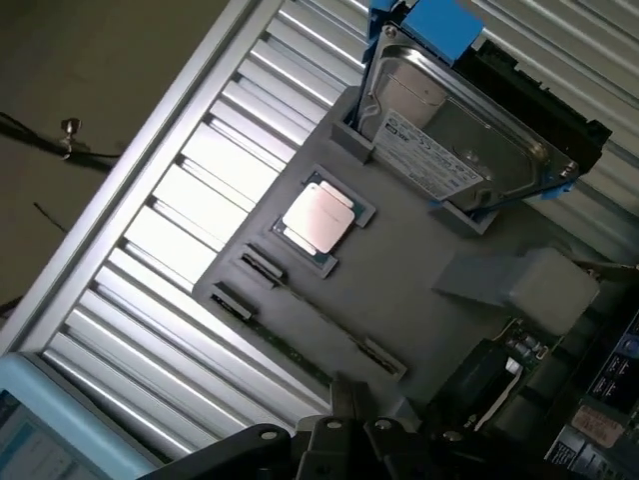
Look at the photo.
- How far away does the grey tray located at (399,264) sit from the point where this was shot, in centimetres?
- about 29.7cm
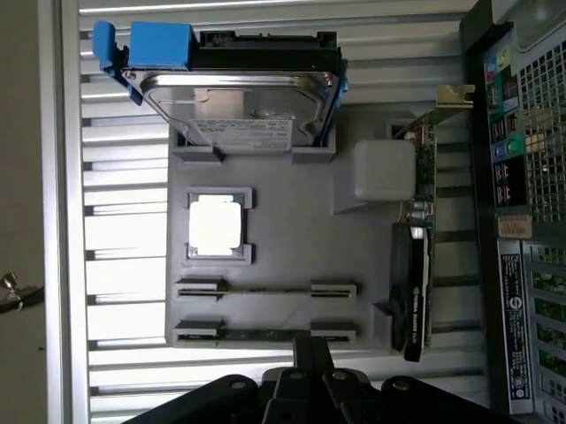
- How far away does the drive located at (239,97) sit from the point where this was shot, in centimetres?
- about 17.1cm
